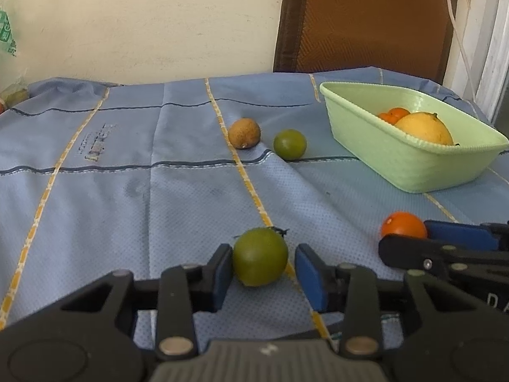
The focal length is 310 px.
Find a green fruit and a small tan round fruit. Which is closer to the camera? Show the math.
Green fruit: pixel (259, 251), depth ≈ 13.8 cm
Small tan round fruit: pixel (245, 131), depth ≈ 27.3 cm
Compare the depths: 13.8 < 27.3
Answer: green fruit
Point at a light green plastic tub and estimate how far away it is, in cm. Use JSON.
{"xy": [416, 165], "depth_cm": 22.8}
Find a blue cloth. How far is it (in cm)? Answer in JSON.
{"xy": [149, 190], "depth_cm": 21.3}
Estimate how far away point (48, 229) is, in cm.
16.3
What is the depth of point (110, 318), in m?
0.065
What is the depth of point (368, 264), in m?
0.171
